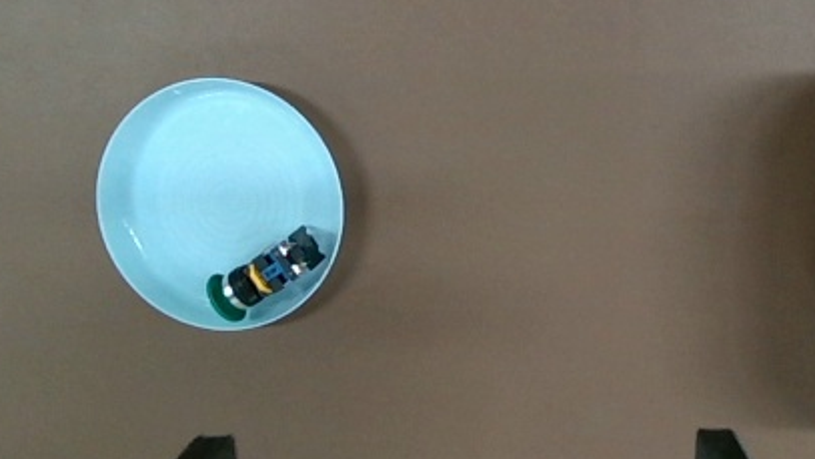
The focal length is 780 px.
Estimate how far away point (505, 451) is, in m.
0.578
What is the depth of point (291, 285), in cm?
56.3
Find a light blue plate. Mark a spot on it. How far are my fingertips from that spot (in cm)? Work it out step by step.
Where the fingertips would meet: pixel (472, 448), depth: about 16.4 cm
Light blue plate: pixel (215, 167), depth: about 57.0 cm
Forward = object depth - fingertip depth = 57.0 - 16.4 = 40.6 cm
Right of the fingertips: about -21.5 cm
Down from the fingertips: about -5.3 cm
Total distance = sqrt(forward^2 + right^2 + down^2) = sqrt(40.6^2 + (-21.5)^2 + (-5.3)^2) = 46.2 cm
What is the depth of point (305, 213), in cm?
56.7
